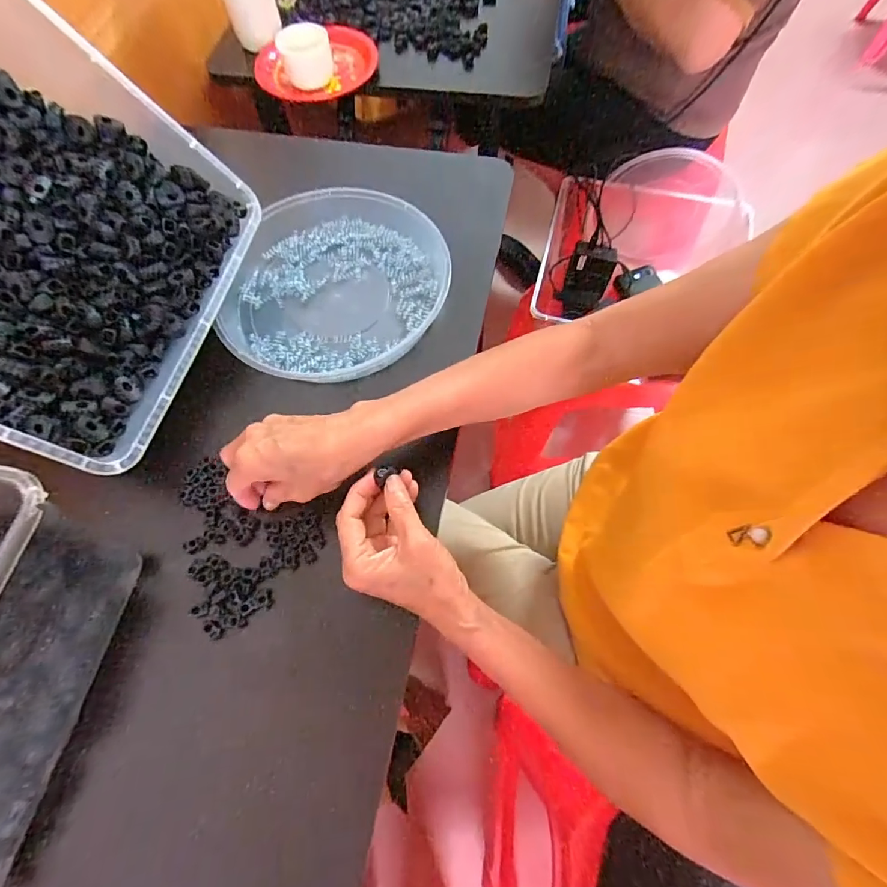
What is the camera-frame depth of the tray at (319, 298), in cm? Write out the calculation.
Opposite edges: (229, 288), (449, 288)
Physical span parallel to the image plane ≈ 22.4 cm
Apparent span = 449 - 229 = 220 px
Focal length ≈ 450 px
Distance from the camera = focal length · physical span / apparent span = 450 · 22.4 / 220 = 45.8 cm
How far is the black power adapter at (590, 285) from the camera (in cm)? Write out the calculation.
Opposite edges: (599, 244), (571, 320)
Physical span parallel to the image plane ≈ 13.8 cm
Apparent span = √((599 - 571)² + (320 - 244)²) = 81 px
Distance from the camera = focal length · physical span / apparent span = 450 · 13.8 / 81 = 76.7 cm
